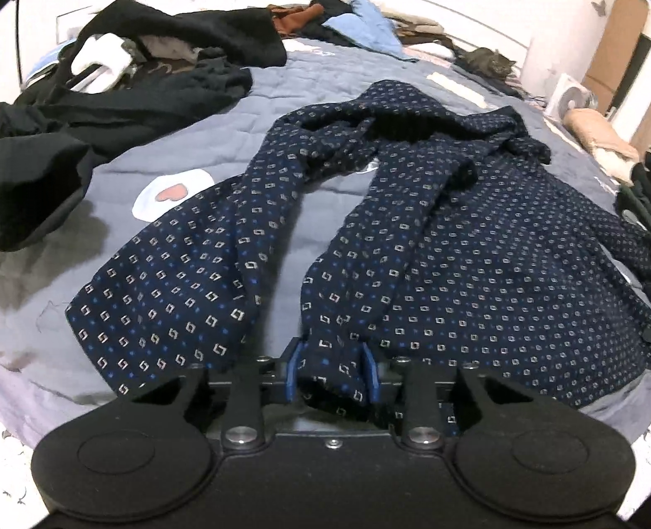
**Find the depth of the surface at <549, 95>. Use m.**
Around 1.506 m.

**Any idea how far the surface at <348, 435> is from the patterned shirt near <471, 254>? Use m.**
Around 0.211 m.

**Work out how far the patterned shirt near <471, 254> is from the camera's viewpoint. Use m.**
Around 0.233 m.

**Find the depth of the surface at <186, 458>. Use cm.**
Around 4.9 cm.

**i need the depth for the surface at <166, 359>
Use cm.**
Around 13.0 cm.

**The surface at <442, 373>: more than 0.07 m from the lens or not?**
Yes.

